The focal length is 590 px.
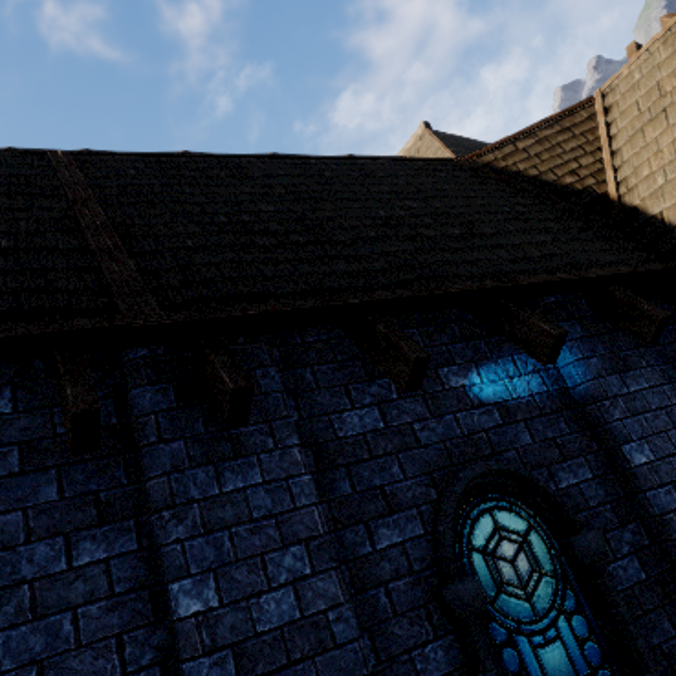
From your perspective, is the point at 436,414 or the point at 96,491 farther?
the point at 436,414

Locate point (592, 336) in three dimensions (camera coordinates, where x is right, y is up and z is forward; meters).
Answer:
(2.27, 0.06, 5.80)

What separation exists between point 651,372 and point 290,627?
4.18 m

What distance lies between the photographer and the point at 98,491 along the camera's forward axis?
3.43 m

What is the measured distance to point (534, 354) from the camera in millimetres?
4919

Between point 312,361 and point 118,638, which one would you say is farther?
point 312,361

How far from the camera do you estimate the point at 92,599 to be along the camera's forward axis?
3.21 m

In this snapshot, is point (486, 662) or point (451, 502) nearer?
point (486, 662)

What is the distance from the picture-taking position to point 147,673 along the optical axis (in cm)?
321

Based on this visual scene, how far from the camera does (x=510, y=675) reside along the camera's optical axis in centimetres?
423

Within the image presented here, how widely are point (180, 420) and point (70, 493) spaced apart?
75 cm

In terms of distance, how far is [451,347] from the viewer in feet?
17.2

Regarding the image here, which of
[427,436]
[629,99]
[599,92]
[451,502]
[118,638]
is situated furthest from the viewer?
[599,92]

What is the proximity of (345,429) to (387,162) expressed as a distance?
5080mm

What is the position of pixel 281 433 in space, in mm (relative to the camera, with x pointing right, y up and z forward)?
(-397, -606, 3916)

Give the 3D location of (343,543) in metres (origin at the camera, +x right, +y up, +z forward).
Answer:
(0.00, -1.31, 4.04)

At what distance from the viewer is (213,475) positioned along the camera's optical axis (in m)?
3.59

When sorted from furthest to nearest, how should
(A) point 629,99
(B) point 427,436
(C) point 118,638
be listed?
(A) point 629,99 → (B) point 427,436 → (C) point 118,638

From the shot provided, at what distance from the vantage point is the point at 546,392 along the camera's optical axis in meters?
5.51

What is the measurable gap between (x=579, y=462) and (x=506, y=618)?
152 cm

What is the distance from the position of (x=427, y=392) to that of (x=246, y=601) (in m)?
2.19

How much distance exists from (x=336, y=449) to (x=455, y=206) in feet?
12.5

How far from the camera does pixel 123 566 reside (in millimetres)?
3345
